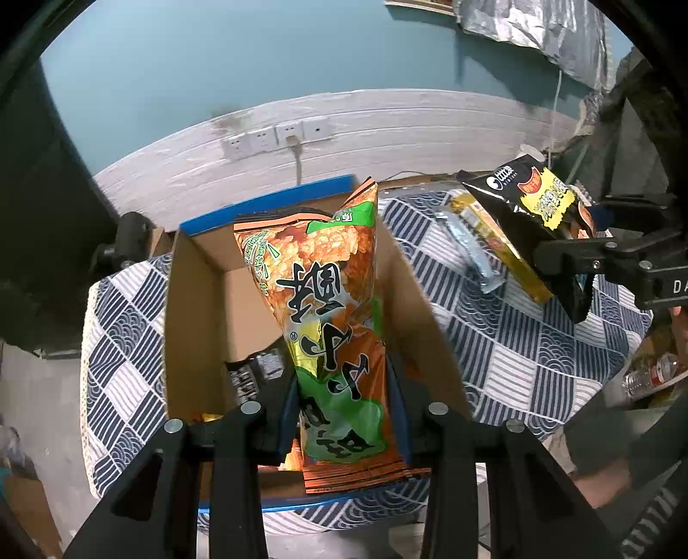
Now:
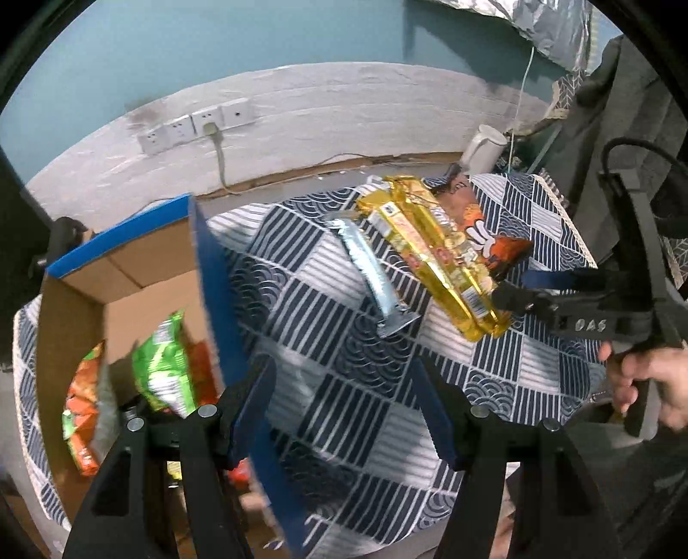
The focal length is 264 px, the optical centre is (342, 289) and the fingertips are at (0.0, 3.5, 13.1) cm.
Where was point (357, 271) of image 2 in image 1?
[460, 248]
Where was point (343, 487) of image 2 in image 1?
[470, 404]
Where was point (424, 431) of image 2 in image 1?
[518, 365]
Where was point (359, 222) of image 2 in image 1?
[456, 215]
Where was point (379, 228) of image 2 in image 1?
[469, 220]
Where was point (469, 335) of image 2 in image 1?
[539, 298]
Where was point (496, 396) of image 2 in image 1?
[562, 345]
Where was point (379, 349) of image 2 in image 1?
[482, 303]
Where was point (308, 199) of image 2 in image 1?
[417, 197]
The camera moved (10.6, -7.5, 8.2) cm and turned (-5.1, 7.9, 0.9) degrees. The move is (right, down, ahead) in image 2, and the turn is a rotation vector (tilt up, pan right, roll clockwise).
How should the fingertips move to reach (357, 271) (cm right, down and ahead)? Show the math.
Match in image 1: (460, 248)
Lens distortion: too large to triangulate
Estimated depth ≈ 30.2 cm
Right of the camera = (x - centre x) * depth / focal length = (357 - 342) * 30.2 / 264 = 1.7 cm
Down from the camera = (y - centre y) * depth / focal length = (271 - 289) * 30.2 / 264 = -2.1 cm
From the fingertips = (right, down, depth) - fingertips = (1.7, -2.1, 30.2) - (0.0, 3.5, 13.1) = (1.7, -5.6, 17.1) cm
Is that point where the fingertips would close? no
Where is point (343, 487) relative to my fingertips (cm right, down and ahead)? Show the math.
Match in image 1: (470, 404)
Lens distortion: too large to triangulate
Estimated depth ≈ 19.4 cm
Right of the camera ≈ 0.1 cm
Down from the camera ≈ 18.2 cm
From the fingertips = (right, down, depth) - fingertips = (0.1, 18.2, 19.4) - (0.0, 3.5, 13.1) = (0.1, 14.7, 6.3) cm
Is that point where the fingertips would close? no
